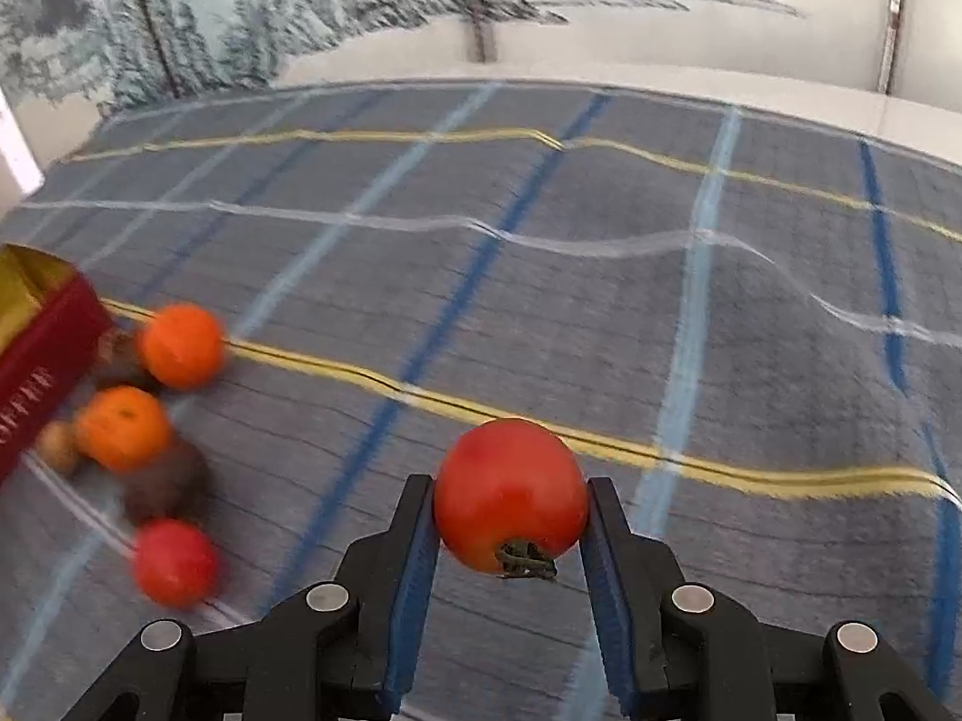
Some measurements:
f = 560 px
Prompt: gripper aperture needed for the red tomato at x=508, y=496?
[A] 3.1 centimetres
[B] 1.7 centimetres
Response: A

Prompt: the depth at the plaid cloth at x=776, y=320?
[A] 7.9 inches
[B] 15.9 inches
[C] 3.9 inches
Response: A

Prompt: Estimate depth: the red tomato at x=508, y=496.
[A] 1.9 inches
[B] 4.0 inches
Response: B

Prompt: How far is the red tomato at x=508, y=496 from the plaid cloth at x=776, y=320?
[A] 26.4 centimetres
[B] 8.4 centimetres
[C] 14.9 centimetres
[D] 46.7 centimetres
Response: C

